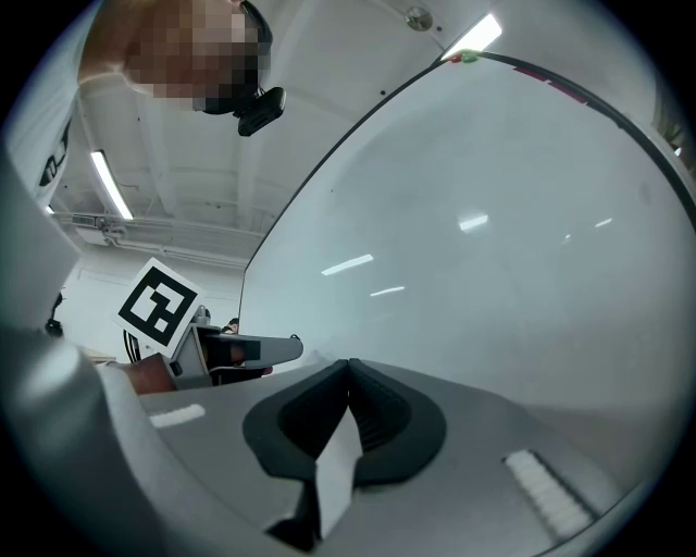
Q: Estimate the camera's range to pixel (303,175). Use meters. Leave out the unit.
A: 2.375
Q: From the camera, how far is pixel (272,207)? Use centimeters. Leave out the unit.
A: 278.6
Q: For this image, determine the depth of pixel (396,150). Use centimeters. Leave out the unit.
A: 18.8
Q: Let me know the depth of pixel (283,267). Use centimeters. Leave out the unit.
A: 38.6
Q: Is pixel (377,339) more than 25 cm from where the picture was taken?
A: No
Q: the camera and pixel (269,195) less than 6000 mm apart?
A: Yes
